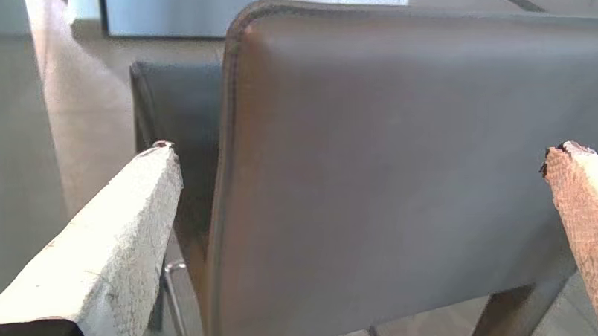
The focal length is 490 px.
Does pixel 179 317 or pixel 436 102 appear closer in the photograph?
pixel 436 102

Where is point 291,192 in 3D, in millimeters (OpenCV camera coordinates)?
(-4, 13, 251)

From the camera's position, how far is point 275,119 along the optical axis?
0.22m

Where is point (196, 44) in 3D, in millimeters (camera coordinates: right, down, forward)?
(-404, -488, 1964)

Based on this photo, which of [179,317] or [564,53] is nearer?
[564,53]

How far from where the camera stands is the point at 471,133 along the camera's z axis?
0.870ft

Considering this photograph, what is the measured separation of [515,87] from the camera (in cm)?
25.3

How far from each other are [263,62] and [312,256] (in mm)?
135

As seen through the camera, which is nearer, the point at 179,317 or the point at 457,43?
the point at 457,43

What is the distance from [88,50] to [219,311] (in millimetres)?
1712

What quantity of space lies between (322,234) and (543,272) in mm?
264

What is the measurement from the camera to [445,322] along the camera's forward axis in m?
1.05

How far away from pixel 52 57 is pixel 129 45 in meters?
0.27

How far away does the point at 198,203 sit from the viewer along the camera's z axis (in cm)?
43.2

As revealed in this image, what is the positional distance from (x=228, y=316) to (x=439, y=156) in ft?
0.54

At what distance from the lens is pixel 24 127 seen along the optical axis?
0.55 meters

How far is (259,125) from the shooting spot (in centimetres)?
21.8

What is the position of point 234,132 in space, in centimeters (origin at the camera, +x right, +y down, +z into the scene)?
(-2.9, -1.6, 22.4)

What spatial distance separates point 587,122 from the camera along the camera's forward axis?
295mm

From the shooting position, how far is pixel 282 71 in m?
0.20

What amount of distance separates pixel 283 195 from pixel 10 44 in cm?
40.2
